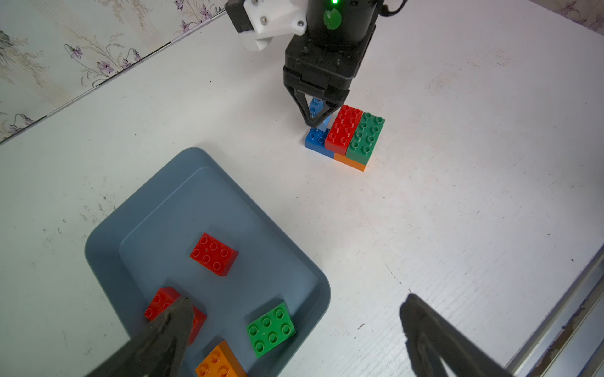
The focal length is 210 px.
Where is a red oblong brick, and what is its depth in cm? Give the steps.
Location: (343, 129)
Endpoints: (333, 151), (352, 107)
Apparent size = √((352 - 333)² + (151 - 107)²) = 48 px
Physical size ≈ 6.7 cm
Depth = focal length × physical size / apparent size = 210 × 6.7 / 48 = 29.3 cm
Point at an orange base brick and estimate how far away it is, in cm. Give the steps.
Location: (350, 161)
Endpoints: (334, 155), (365, 168)
Apparent size = √((365 - 334)² + (168 - 155)²) = 34 px
Physical size ≈ 4.7 cm
Depth = focal length × physical size / apparent size = 210 × 4.7 / 34 = 29.0 cm
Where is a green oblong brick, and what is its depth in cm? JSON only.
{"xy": [364, 136], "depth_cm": 28.7}
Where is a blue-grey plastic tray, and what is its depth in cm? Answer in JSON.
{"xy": [107, 248], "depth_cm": 28.7}
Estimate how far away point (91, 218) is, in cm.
32.3
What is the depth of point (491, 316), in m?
0.24
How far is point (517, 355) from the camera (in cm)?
22.5
